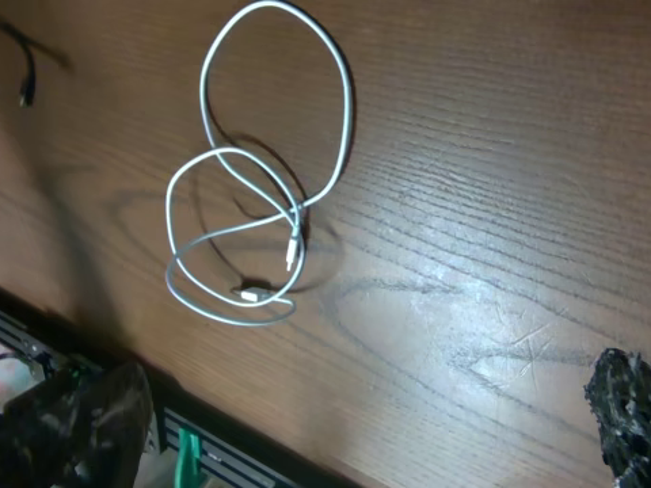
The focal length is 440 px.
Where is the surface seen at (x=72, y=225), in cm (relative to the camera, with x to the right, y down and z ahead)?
(-23.1, -1.7, 41.9)

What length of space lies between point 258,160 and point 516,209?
154 mm

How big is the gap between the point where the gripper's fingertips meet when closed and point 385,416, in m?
0.234

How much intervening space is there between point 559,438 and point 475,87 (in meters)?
0.203

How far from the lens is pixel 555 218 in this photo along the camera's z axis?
0.206m

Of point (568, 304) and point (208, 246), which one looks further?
point (208, 246)

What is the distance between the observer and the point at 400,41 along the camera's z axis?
21.4 cm

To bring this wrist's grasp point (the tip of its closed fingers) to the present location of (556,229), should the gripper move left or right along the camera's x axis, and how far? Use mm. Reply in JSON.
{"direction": "right", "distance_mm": 107}

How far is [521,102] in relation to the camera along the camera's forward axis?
0.644 feet

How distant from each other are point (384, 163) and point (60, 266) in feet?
1.220

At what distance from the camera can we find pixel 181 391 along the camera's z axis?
1.409 feet

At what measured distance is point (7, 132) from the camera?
0.418 metres

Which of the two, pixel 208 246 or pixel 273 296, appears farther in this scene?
pixel 208 246

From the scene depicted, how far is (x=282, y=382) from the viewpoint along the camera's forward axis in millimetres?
350

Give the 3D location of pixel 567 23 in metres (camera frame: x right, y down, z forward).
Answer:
(0.102, -0.093, 0.177)

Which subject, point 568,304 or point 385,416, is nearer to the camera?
point 568,304

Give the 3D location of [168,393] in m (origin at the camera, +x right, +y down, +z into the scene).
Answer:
(-0.149, 0.143, 0.431)

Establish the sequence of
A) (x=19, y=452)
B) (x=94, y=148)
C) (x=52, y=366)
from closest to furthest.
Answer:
(x=19, y=452), (x=94, y=148), (x=52, y=366)

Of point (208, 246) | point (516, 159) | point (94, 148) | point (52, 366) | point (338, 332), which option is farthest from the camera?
point (52, 366)

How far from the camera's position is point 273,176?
274 mm

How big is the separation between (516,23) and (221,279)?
25.8cm

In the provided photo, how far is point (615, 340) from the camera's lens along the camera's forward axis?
0.211m

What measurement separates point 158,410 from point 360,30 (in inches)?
14.83

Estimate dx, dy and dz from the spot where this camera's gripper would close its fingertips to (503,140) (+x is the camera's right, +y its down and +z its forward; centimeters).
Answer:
(7.9, -8.4, 11.1)

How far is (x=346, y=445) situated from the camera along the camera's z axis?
0.340m

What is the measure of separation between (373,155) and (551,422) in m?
0.185

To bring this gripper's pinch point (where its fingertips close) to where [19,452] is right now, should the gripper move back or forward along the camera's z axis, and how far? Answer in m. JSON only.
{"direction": "back", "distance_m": 0.030}
